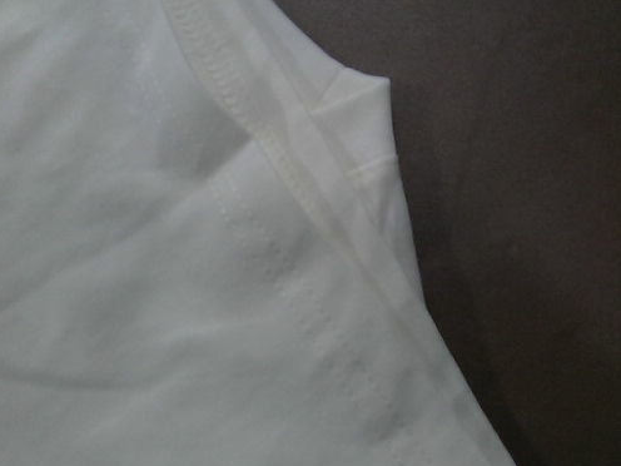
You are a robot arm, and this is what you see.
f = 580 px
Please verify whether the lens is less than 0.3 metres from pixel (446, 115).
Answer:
yes
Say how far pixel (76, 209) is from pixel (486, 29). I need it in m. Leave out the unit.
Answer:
0.130
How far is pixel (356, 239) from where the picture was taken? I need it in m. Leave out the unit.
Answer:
0.161
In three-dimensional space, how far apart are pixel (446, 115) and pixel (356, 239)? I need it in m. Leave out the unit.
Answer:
0.044
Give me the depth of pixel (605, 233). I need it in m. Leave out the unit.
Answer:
0.154
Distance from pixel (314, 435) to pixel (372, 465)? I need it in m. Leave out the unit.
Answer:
0.017
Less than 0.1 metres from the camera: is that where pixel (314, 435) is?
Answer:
no
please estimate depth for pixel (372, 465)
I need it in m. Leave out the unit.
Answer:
0.152
